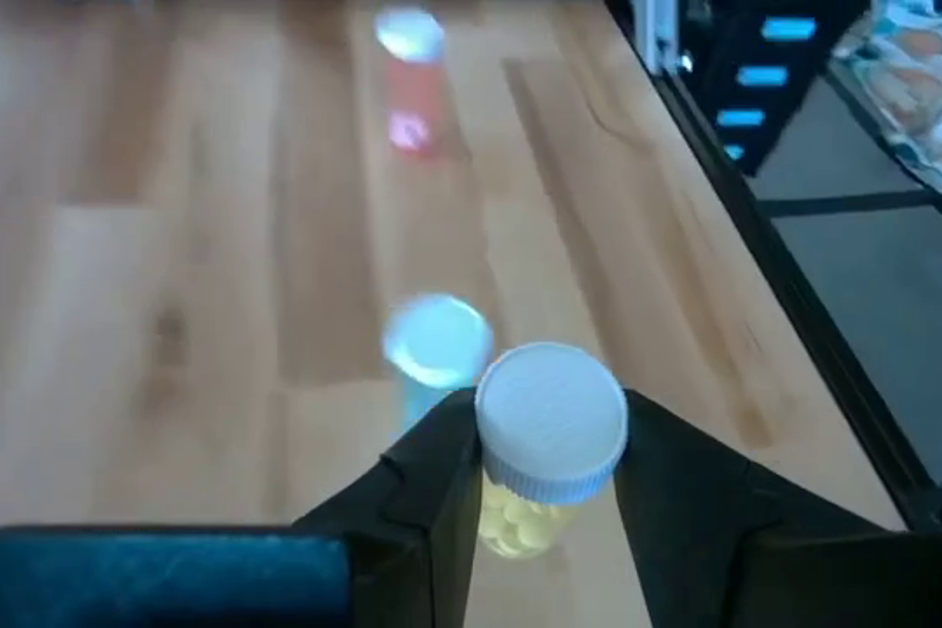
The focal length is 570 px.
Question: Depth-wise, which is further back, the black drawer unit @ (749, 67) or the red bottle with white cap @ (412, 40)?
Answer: The black drawer unit

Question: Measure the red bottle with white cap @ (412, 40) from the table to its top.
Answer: Approximately 2.4 in

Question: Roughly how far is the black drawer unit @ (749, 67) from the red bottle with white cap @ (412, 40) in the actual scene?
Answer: Approximately 14.4 in

